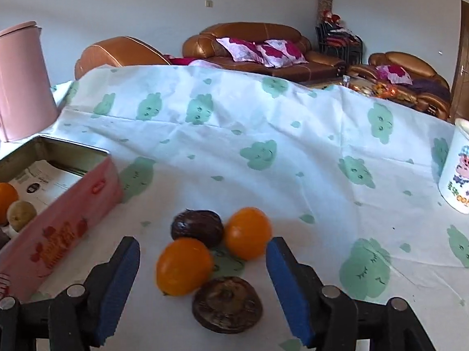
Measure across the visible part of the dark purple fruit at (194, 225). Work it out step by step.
True size ≈ 3.6 cm
Opposite edges: (173, 220), (223, 232)
Size in pixels = √((223 - 173)² + (232 - 220)²) = 51 px
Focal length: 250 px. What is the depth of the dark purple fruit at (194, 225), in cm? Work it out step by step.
Depth = focal length × true size / size in pixels = 250 × 3.6 / 51 = 17.6 cm
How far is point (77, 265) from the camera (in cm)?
17.3
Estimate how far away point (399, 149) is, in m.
0.28
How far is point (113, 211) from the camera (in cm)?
22.5
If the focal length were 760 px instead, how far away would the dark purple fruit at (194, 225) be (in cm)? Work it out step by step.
Depth = focal length × true size / size in pixels = 760 × 3.6 / 51 = 53.6 cm
